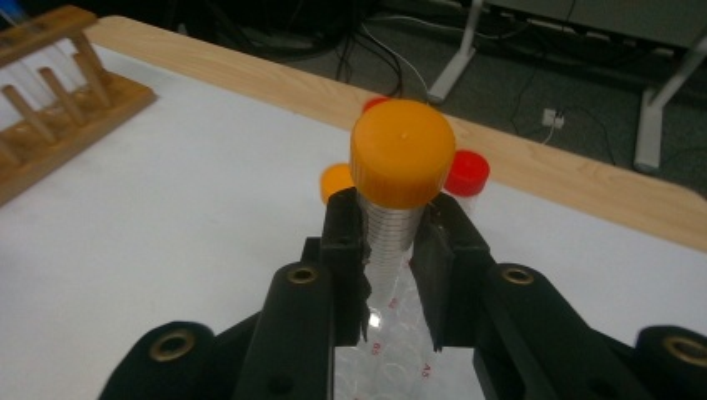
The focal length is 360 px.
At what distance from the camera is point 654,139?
1.233 metres

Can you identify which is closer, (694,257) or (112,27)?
(694,257)

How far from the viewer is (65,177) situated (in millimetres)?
320

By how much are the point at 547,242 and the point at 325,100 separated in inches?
10.92

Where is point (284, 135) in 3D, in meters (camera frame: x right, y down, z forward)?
(-0.067, -0.063, 0.357)

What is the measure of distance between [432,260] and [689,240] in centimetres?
35.4

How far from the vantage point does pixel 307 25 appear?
151.0 centimetres

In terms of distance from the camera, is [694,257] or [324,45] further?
[324,45]

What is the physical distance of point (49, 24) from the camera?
31.8 centimetres

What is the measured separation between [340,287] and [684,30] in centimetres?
168.9

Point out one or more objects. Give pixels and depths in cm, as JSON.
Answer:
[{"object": "orange-capped tube", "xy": [401, 179], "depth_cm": 5.6}]

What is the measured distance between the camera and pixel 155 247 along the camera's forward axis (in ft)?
0.910

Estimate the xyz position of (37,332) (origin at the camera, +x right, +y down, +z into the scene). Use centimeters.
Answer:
(-20.7, 8.8, 23.7)

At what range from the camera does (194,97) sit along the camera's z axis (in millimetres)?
394

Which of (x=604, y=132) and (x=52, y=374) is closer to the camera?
(x=52, y=374)

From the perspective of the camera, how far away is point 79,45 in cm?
34.3

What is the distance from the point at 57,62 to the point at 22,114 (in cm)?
19.6

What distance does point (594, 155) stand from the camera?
48.21 inches
